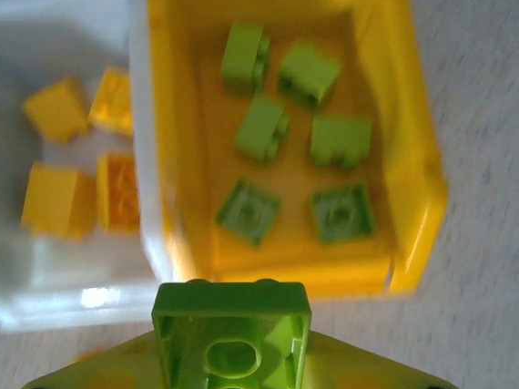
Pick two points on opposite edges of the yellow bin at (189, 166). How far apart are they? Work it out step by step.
Actual size ≈ 13.2 cm
Opposite edges: (136, 148), (437, 148)
Size in pixels = 437 − 136 = 301 px
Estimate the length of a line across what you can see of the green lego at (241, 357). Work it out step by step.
Actual size ≈ 2.9 cm
Opposite edges: (161, 357), (304, 357)
Size in pixels = 304 − 161 = 143 px
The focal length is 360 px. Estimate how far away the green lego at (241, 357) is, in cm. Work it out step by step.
Distance from the camera = focal length × actual size / size in pixels = 360 × 2.9 / 143 = 7.3 cm
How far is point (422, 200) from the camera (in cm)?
14.9
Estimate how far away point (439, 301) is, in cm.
21.2
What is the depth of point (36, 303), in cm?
20.1
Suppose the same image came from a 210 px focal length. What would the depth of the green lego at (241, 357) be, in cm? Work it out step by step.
Distance from the camera = focal length × actual size / size in pixels = 210 × 2.9 / 143 = 4.3 cm
